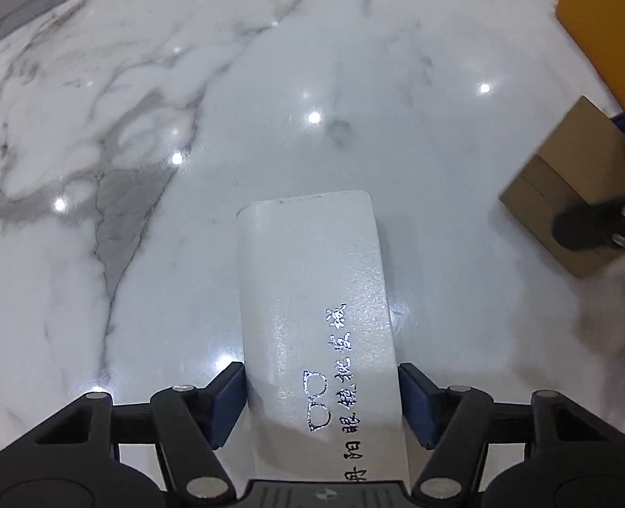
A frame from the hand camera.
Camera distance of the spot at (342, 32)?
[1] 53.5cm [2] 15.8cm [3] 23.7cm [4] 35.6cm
3
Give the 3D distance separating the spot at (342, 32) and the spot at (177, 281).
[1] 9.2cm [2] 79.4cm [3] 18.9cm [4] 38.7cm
3
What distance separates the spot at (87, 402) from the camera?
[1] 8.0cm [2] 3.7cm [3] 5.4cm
1
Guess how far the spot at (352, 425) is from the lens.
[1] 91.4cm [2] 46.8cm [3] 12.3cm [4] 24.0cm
3
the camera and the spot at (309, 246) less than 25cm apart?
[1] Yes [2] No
1
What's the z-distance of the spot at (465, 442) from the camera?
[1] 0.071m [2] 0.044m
1
